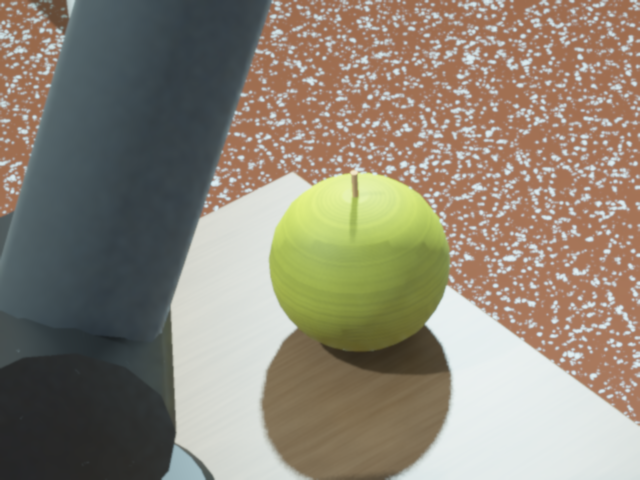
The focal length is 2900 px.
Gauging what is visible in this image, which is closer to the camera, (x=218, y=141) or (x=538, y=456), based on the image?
(x=218, y=141)

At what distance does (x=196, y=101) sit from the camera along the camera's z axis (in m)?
0.82

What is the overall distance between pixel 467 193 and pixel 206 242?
1.14m

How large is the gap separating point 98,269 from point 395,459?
0.630 ft

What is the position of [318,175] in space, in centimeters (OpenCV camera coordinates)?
(-0.1, -5.0, 225.9)

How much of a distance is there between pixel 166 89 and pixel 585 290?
1342 millimetres

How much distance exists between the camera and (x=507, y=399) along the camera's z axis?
102.5cm

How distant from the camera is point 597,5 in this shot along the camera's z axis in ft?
7.96

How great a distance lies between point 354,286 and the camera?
3.319ft

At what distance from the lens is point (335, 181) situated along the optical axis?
1.03 meters

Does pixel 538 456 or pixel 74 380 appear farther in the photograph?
pixel 538 456

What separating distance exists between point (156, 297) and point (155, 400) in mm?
31

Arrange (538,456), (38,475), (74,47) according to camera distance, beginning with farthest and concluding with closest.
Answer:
(538,456) > (38,475) > (74,47)

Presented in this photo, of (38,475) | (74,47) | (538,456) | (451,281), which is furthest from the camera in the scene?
(451,281)

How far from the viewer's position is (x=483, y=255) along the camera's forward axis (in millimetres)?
2168

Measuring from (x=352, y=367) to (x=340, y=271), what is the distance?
0.05 m

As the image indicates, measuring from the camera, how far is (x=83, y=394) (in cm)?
86.1

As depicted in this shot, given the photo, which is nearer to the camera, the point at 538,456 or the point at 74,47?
the point at 74,47

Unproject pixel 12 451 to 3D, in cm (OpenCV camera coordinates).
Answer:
(-9.3, 6.4, 87.3)

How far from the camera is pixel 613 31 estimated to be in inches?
94.31

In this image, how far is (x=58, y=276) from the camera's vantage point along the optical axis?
852mm

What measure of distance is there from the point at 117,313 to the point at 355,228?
173 millimetres

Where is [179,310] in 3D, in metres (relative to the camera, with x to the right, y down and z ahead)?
(-0.052, 0.026, 1.074)
